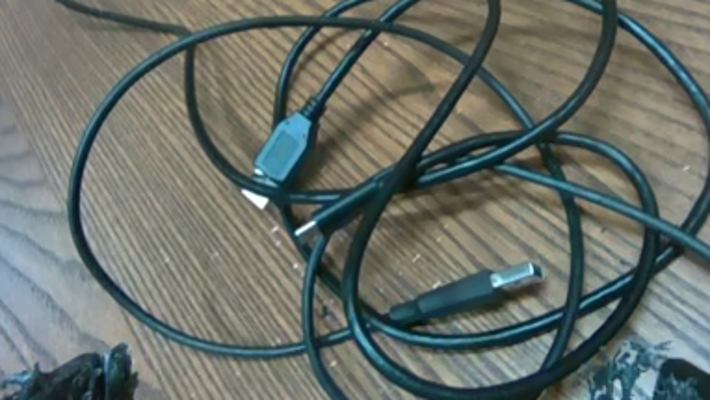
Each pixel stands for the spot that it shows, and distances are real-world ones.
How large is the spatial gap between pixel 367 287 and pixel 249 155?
0.294 ft

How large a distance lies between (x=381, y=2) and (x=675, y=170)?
153 millimetres

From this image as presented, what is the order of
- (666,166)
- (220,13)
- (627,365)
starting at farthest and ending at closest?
1. (220,13)
2. (666,166)
3. (627,365)

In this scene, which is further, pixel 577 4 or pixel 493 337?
pixel 577 4

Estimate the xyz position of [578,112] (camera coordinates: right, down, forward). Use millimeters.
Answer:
(80, -31, 209)

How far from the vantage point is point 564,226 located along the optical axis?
7.55 inches

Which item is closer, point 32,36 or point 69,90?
point 69,90

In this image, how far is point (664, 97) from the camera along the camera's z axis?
0.197m

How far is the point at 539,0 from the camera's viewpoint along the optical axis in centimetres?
24.0

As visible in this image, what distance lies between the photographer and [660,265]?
0.172 metres

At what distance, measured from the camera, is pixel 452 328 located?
192 millimetres

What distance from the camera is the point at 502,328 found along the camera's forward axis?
182 millimetres

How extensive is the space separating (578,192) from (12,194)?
288 mm

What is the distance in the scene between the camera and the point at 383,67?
10.17 inches

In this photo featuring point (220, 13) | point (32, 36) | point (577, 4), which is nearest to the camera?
point (577, 4)

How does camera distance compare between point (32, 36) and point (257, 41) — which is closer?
point (257, 41)

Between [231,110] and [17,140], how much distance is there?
148 mm

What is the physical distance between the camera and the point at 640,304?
0.171m

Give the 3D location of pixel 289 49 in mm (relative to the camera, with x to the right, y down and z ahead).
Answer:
(-32, -73, 291)

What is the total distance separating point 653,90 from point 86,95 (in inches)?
11.49

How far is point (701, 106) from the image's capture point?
0.611ft

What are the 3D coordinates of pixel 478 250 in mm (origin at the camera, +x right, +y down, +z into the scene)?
(42, 17, 201)

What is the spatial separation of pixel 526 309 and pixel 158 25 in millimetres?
265
